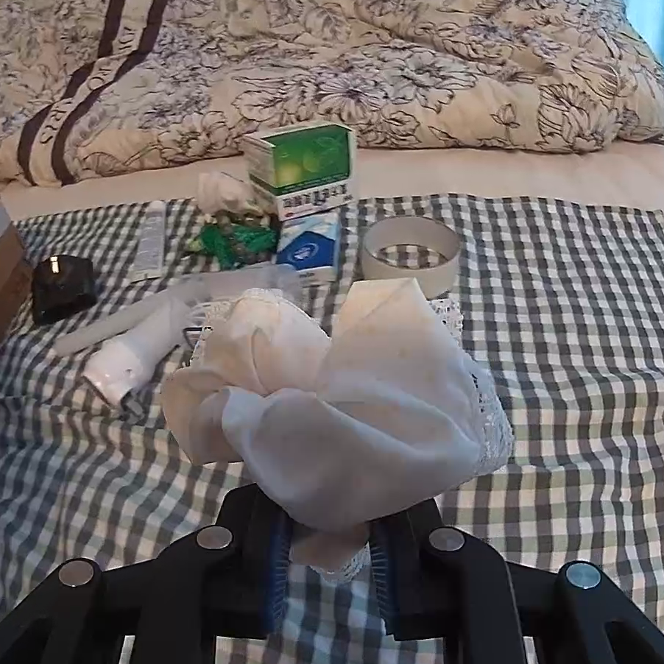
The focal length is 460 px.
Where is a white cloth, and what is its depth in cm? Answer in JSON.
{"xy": [372, 419], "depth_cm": 8.5}
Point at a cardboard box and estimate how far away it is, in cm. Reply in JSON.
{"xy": [298, 167], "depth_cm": 40.0}
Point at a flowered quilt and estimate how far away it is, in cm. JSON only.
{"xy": [143, 61], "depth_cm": 69.8}
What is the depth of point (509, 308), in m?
0.34
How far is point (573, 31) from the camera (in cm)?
50.0
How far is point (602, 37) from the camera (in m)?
0.48
